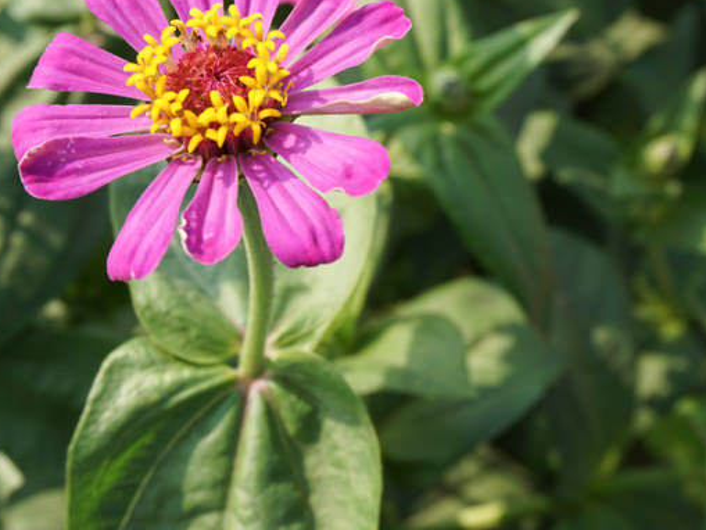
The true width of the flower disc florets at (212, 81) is 2 cm.
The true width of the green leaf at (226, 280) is 4 cm.
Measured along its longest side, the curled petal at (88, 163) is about 2 cm.
